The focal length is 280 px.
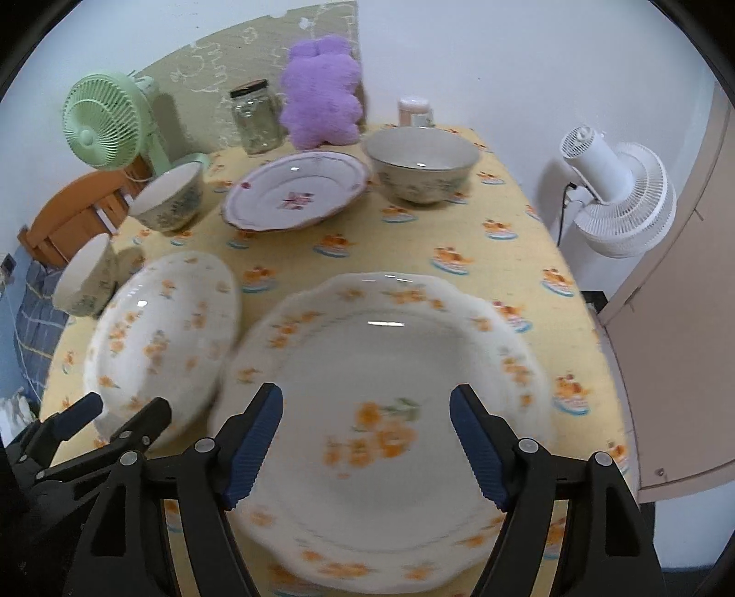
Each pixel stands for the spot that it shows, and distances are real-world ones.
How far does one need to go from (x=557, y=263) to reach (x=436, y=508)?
0.26m

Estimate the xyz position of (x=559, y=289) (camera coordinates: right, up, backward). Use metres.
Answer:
(0.192, 0.025, -0.233)

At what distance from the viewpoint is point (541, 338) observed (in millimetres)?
207

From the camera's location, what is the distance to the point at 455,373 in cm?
18.9

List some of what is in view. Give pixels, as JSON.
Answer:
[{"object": "pink door", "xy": [680, 349]}]

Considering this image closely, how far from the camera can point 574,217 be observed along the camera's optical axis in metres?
0.46

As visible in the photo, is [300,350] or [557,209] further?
[557,209]

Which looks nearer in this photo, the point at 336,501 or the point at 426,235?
the point at 336,501

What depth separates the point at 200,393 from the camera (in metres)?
0.17

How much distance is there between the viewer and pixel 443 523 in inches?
5.35

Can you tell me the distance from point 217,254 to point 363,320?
0.20 m

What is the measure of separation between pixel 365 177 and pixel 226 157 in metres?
0.36

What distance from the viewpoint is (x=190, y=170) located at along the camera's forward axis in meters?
0.32

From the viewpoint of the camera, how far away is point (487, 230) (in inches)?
11.03

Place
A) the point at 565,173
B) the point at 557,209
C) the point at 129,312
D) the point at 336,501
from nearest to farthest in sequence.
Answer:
the point at 336,501 → the point at 129,312 → the point at 565,173 → the point at 557,209

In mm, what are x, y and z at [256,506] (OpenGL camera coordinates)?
(-66, -116, -133)

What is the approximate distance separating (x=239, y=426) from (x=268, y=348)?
4.49 inches

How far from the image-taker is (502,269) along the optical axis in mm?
250
